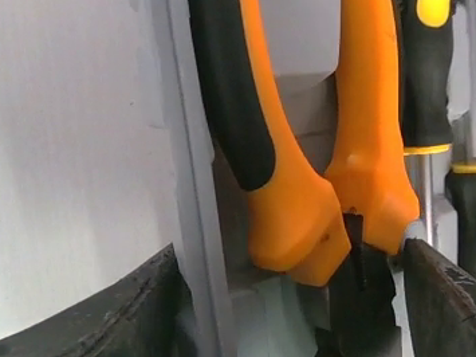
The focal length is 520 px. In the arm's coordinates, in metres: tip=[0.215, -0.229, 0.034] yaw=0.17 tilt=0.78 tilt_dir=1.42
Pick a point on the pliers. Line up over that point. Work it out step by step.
Pliers: at (330, 230)
Going straight down, the gripper lands at: (297, 255)
Offset right in the image: about 0.001 m
Offset up in the image: about 0.013 m
Image right, in the arm's axes = (cos(yaw), sin(yaw)) = (cos(0.17), sin(0.17)) = (0.986, 0.169)
Image up, in the arm's axes = (-sin(yaw), cos(yaw)) = (-0.169, 0.986)
Move = offset right * image right + offset up * image up = 0.001 * (0.986, 0.169) + 0.013 * (-0.169, 0.986) = (-0.001, 0.013) m
New position = tip + move = (0.215, -0.229) + (-0.001, 0.013) = (0.214, -0.216) m
Length of the move = sqrt((-0.001)^2 + 0.013^2) = 0.013 m
Lined up to begin with (within 0.02 m)? 0.013 < 0.02, so yes
